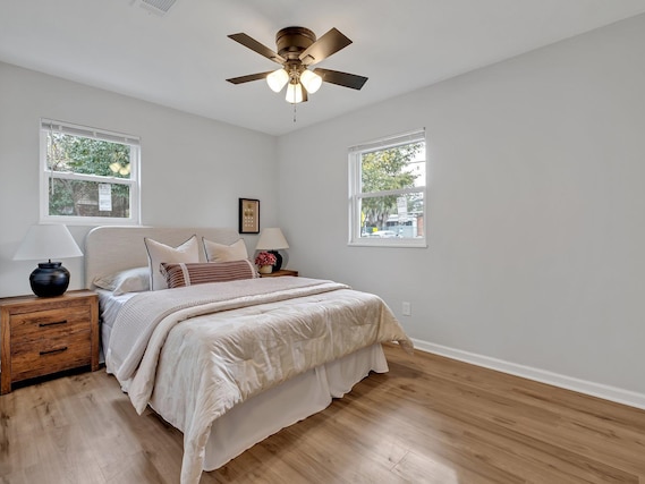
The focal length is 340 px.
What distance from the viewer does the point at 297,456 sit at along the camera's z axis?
177cm

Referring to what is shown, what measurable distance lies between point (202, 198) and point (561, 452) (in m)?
3.88

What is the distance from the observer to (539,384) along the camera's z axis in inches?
107

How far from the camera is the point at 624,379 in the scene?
2.45m

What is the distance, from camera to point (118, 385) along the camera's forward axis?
2499mm

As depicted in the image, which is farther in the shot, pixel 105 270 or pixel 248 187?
pixel 248 187

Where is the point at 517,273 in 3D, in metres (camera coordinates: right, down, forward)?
(1.60, 0.26, 2.88)

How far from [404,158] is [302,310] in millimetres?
2213

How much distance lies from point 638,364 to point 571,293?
57cm

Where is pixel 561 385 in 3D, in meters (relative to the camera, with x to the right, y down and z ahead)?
(1.81, 1.09, 2.67)

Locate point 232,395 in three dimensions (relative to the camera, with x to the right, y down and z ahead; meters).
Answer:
(-0.43, 0.73, 1.60)

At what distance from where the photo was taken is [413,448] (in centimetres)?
187

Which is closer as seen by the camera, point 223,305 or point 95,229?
point 223,305

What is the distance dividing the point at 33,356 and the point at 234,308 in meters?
1.69

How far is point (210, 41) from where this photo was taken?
2.49 m

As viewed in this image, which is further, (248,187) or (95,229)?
(248,187)

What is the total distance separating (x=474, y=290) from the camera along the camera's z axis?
311 cm

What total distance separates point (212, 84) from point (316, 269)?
8.02 ft

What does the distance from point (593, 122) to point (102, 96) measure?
422 cm

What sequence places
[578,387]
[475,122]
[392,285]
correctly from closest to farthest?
[578,387] < [475,122] < [392,285]

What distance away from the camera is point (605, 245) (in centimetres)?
251

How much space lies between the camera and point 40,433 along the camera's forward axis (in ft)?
6.18

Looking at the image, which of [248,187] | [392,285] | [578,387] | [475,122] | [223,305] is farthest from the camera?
[248,187]
